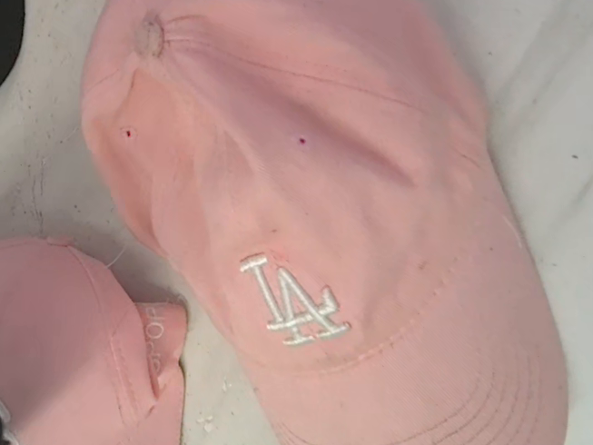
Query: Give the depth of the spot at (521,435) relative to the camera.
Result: about 275 mm
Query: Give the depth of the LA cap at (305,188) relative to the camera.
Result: about 231 mm
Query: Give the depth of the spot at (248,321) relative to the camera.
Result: about 253 mm
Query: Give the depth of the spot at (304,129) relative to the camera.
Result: about 233 mm
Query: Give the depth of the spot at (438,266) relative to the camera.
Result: about 255 mm
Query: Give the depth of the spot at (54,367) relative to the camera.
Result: about 304 mm
